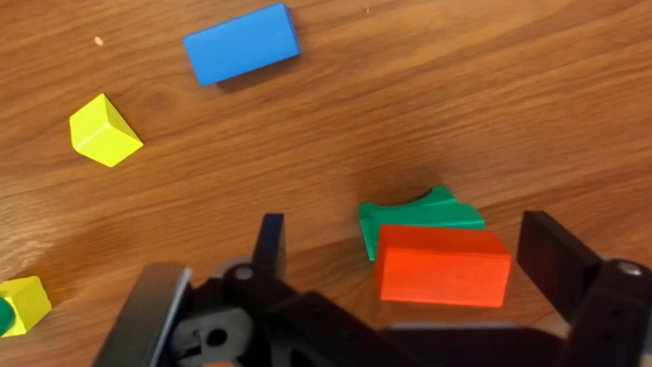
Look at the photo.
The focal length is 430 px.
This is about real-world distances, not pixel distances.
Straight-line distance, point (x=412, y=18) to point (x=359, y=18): 32mm.
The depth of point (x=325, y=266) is 316mm.
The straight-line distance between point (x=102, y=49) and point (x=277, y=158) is 130mm.
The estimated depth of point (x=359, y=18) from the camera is 266mm.
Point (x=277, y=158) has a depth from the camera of 294mm.
